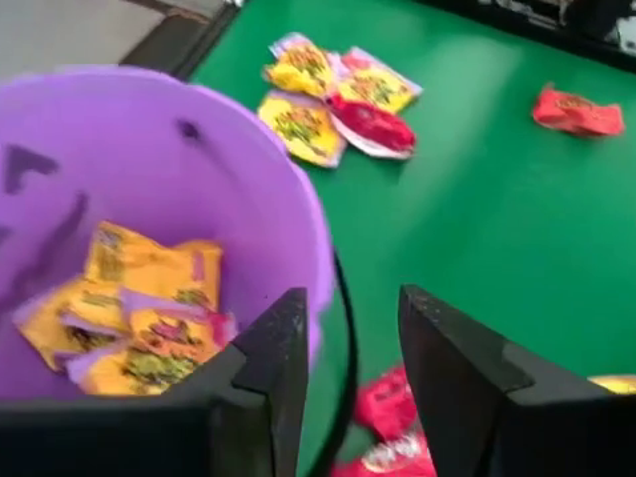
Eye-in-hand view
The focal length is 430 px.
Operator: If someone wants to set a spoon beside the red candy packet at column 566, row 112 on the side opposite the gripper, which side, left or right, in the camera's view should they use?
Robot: right
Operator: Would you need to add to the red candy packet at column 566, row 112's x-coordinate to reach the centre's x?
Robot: no
